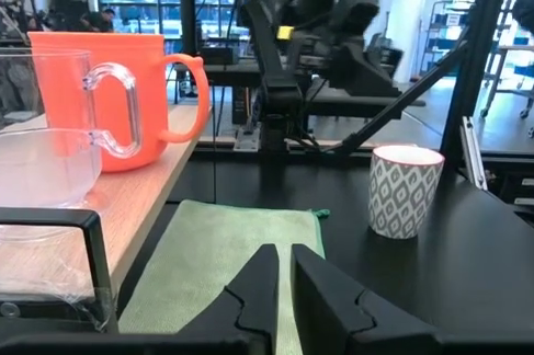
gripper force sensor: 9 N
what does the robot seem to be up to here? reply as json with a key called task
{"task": "handling cups and mugs on a table, though the exact goal isn't clear"}
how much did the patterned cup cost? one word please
unknown
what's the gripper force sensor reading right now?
it reads 9 N
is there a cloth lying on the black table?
yes, there is
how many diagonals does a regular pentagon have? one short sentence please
a regular pentagon has five diagonals.
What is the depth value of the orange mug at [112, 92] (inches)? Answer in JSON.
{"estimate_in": 8.4}
